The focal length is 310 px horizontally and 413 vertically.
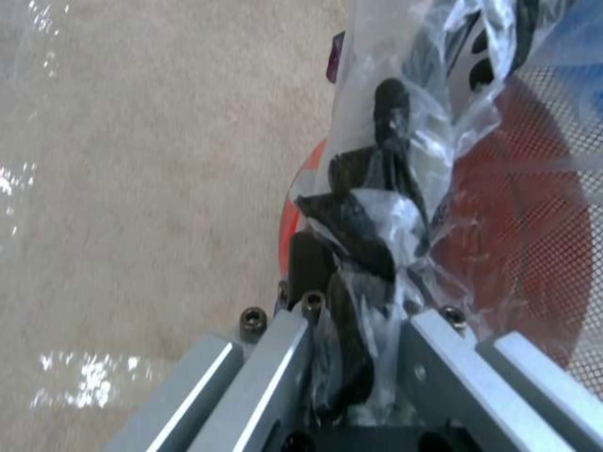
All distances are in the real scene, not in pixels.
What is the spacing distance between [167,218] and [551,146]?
417mm

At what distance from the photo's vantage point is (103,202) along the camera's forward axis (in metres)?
0.389

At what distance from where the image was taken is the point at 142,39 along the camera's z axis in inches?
17.08

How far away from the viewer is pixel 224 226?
0.456 metres

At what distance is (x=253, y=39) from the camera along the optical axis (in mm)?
517

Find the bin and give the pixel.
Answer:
(522,206)

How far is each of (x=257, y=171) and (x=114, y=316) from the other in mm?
249

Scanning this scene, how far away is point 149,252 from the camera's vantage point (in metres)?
0.415

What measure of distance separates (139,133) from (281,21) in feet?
0.946

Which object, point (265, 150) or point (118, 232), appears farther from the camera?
point (265, 150)

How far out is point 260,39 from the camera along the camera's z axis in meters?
0.521

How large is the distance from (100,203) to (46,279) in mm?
89

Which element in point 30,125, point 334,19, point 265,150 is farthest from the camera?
point 334,19

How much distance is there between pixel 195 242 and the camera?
1.439 ft

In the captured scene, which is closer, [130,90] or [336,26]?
[130,90]

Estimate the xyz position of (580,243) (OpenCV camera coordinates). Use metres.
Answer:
(0.152, 0.008, 0.163)

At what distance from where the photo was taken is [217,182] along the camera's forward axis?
0.459 meters

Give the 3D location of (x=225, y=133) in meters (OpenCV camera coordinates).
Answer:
(-0.116, -0.105, 0.474)
